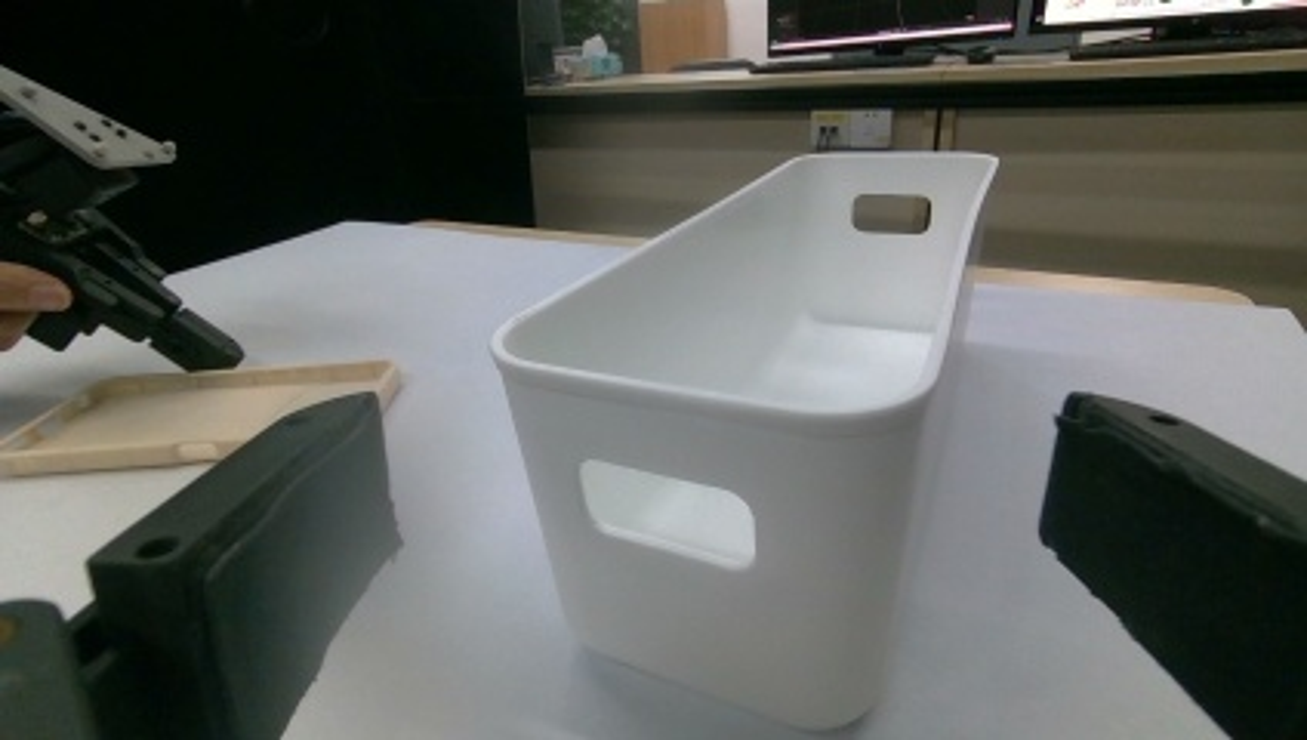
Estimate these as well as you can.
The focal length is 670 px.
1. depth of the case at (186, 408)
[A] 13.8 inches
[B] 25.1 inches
[A]
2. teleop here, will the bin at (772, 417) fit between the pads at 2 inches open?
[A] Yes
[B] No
[B]
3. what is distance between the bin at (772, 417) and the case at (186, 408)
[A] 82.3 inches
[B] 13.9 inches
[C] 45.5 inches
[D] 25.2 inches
[B]
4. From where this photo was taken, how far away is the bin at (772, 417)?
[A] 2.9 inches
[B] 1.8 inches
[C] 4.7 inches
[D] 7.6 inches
[C]
